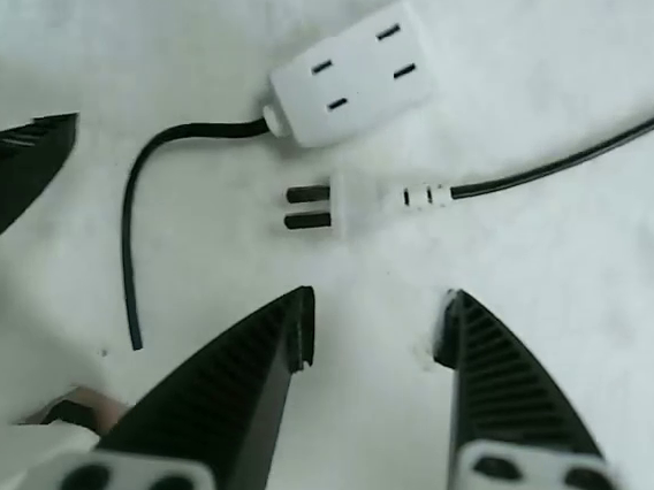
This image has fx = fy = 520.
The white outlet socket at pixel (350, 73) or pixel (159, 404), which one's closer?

pixel (159, 404)

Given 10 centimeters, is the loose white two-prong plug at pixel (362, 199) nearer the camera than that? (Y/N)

N

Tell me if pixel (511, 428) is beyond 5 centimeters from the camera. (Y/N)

Y

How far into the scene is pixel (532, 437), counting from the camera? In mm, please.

about 83 millimeters

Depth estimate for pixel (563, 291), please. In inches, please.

about 6.7 inches

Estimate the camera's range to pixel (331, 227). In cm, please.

about 18.8 centimeters

